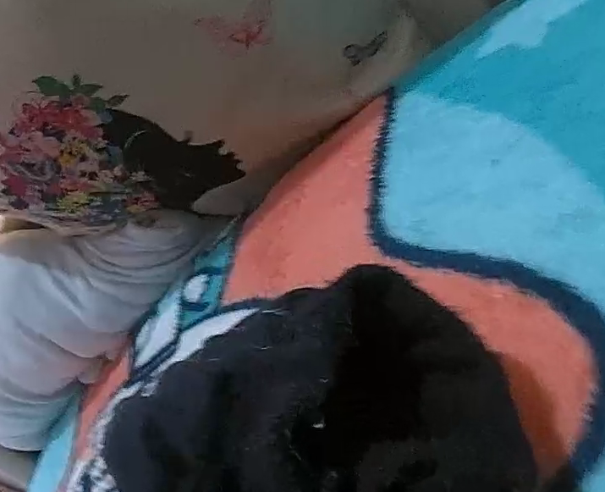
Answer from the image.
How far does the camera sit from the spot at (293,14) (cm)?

It's about 25.6cm away.

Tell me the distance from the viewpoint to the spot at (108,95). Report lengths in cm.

26.0cm or so.

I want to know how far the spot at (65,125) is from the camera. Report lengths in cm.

Roughly 27.2cm from the viewpoint.

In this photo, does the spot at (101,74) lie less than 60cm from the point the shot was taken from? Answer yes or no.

yes

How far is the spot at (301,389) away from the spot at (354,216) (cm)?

Approximately 13.7cm.

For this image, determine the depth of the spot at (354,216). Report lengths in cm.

Close to 23.9cm.

